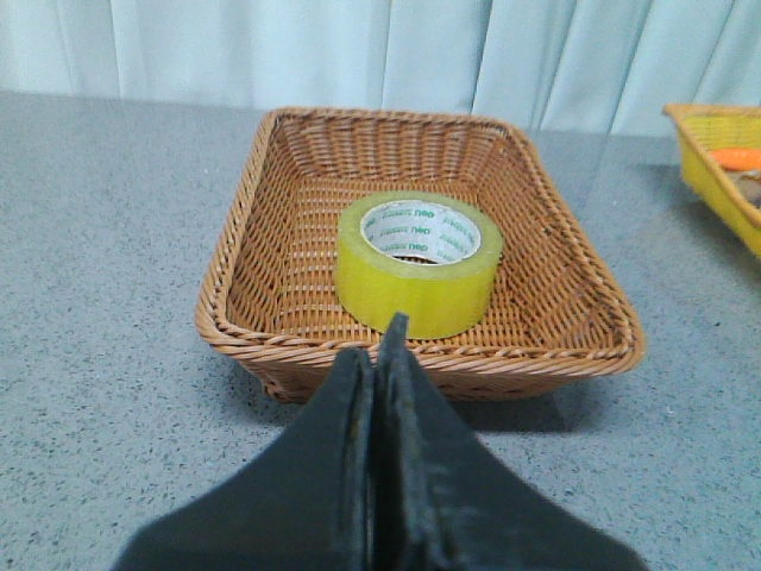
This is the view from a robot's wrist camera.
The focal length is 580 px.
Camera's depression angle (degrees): 36
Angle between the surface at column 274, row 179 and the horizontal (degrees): 63
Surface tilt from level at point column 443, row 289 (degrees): 81
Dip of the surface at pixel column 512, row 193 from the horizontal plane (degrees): 62
